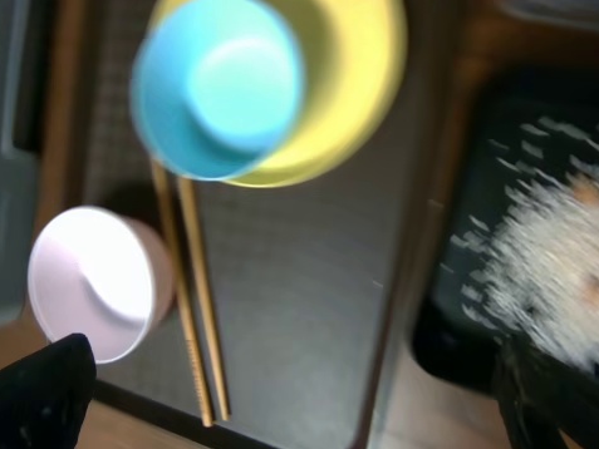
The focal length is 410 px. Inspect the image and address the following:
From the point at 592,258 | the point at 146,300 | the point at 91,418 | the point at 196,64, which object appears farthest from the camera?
the point at 91,418

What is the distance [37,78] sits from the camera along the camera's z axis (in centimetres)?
35.8

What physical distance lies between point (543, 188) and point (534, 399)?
0.691 ft

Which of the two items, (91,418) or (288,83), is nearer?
(288,83)

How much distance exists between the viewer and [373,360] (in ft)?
0.963

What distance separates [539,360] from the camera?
8.4 centimetres

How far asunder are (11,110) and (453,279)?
15.08 inches

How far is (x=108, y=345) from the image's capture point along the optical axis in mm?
340

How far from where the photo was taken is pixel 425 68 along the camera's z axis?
272mm

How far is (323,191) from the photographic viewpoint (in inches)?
11.73

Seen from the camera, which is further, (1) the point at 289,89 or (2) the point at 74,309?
(2) the point at 74,309

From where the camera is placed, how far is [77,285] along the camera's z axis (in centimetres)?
35.9

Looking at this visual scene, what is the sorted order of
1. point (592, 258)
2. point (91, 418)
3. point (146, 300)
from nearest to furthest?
point (592, 258) → point (146, 300) → point (91, 418)

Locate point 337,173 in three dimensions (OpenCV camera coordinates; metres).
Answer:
(0.027, -0.037, 0.294)

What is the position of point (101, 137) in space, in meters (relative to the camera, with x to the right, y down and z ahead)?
(-0.173, -0.076, 0.350)

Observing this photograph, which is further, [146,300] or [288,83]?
[146,300]

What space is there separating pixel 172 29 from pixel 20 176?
0.207 m

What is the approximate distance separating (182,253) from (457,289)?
8.31 inches

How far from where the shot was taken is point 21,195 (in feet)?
1.194

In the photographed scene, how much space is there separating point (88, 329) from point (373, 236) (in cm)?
25.9

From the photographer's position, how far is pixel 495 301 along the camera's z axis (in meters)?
0.270

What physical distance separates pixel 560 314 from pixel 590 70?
0.150m

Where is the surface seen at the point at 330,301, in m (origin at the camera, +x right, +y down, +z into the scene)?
(0.023, 0.057, 0.302)
